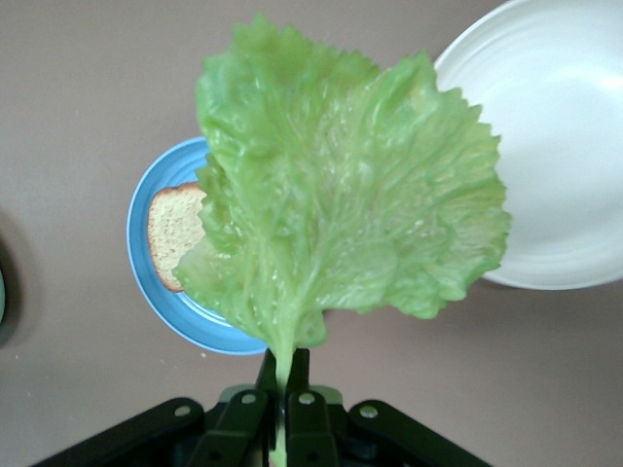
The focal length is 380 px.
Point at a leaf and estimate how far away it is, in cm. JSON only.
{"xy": [341, 208], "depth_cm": 12.1}
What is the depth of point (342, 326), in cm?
36.1
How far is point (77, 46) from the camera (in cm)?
37.6
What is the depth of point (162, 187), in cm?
35.4
